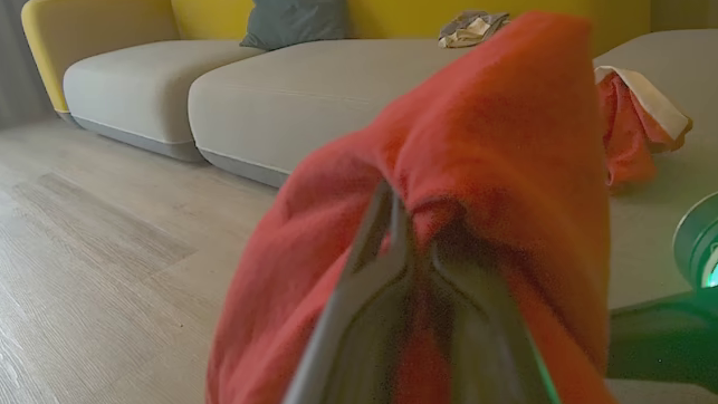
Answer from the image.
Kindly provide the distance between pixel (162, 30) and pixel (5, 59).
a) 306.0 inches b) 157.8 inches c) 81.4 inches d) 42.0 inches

d)

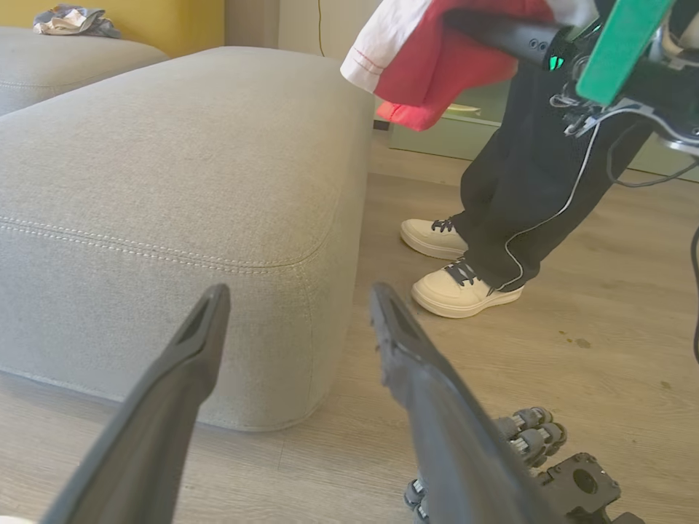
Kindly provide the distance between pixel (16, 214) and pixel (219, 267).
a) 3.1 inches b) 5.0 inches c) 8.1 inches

c)

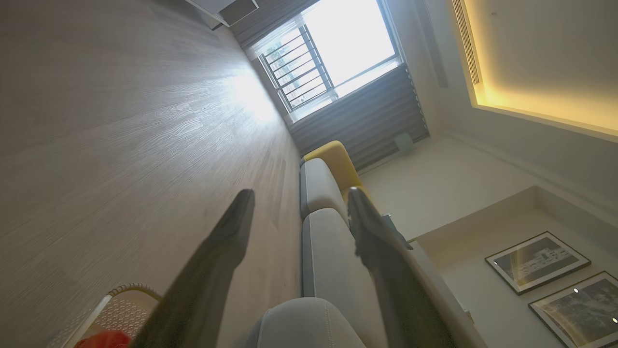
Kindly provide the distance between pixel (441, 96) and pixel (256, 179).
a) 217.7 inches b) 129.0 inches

b)

